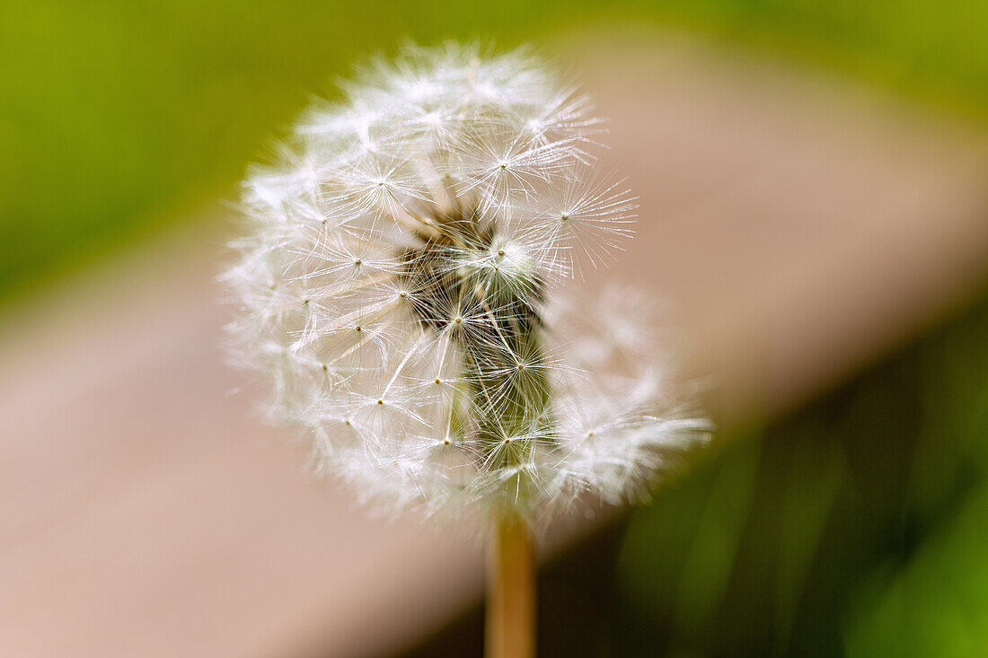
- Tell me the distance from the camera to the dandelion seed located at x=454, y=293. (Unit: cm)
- The camera is 10.5 cm from the dandelion seed located at x=454, y=293.
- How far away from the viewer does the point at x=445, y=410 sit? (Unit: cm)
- Its depth is about 11.1 cm.
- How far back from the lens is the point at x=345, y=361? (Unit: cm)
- I'd say 11.3 cm.
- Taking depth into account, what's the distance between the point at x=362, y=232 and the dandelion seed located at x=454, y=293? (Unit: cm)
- My estimate is 1.1 cm.
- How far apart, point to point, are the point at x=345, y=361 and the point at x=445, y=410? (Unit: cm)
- approx 1.0 cm
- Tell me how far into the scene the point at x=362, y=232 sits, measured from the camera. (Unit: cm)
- That's 11.1 cm.
